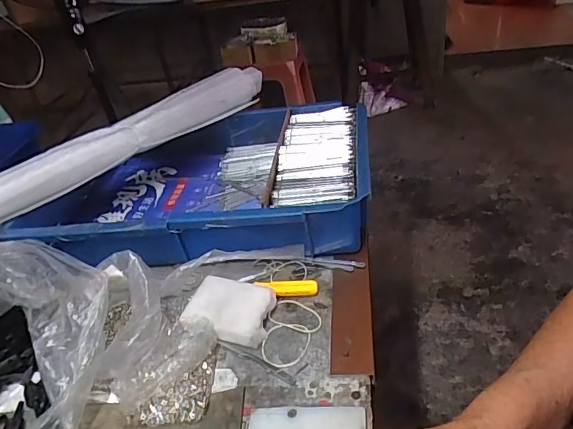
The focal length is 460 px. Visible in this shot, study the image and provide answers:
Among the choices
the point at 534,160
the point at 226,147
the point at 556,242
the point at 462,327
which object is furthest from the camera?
the point at 534,160

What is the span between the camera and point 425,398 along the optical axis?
1.018m

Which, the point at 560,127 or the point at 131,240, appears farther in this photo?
the point at 560,127

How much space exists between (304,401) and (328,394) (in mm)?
21

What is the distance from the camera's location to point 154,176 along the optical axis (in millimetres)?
731

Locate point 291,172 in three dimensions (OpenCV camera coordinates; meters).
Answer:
(0.007, -0.052, 0.558)

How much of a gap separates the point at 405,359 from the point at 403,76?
1.429m

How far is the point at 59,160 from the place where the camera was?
0.570 meters

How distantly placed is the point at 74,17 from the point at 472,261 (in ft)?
5.228

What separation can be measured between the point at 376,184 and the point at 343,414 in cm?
140.4

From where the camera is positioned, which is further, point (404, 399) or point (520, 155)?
point (520, 155)

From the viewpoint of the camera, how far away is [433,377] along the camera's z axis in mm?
1049

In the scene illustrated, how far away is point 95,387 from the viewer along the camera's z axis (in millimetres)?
427

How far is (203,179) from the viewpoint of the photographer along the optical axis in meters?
0.700

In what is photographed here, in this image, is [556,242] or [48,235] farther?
[556,242]

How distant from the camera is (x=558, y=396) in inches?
11.56

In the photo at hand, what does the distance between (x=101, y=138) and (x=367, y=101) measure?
5.264ft

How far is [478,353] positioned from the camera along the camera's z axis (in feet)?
3.526

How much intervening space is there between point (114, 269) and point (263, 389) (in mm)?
201

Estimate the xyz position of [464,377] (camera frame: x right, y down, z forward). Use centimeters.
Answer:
(41.3, 37.7, 103.4)

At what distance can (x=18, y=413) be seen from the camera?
0.421m

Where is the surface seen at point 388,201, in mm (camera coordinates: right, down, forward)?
(362, -48, 1598)

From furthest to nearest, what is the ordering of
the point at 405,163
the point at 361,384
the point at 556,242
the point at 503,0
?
the point at 503,0 > the point at 405,163 > the point at 556,242 > the point at 361,384
